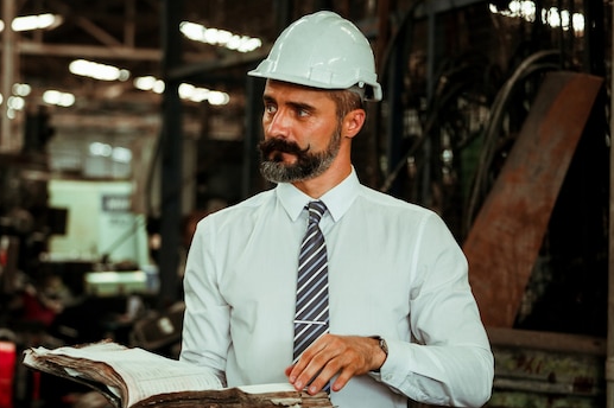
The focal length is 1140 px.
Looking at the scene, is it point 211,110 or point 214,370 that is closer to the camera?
point 214,370

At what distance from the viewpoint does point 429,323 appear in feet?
8.30

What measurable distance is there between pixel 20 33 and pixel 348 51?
21307 mm

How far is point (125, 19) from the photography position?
20356 mm

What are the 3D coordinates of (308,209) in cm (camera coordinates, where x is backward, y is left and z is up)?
(-269, 0, -1)

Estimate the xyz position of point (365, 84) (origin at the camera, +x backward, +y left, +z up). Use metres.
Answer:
(-2.74, -0.14, 0.29)

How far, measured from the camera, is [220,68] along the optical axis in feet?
26.3

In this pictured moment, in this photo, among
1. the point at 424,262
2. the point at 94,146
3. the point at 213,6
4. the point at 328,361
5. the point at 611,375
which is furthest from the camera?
the point at 94,146

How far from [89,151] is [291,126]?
27.2 m

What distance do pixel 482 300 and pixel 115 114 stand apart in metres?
25.6

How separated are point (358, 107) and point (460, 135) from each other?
2849 millimetres

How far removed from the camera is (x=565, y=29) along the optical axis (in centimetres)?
476

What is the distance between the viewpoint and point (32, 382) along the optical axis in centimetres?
827

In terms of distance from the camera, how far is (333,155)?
2629 mm

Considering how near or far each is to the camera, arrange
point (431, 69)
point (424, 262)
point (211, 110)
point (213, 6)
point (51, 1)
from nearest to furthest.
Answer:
point (424, 262), point (431, 69), point (213, 6), point (211, 110), point (51, 1)

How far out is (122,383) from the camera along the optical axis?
2181mm

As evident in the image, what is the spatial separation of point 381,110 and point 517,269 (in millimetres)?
2236

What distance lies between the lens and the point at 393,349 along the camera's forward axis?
234 cm

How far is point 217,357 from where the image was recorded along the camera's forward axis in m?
2.72

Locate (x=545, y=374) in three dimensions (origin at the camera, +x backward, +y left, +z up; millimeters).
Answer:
(-3734, -781, -558)

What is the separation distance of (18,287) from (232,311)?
9.02 m

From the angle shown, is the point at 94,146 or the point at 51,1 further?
the point at 94,146

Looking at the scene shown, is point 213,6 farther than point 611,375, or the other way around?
point 213,6
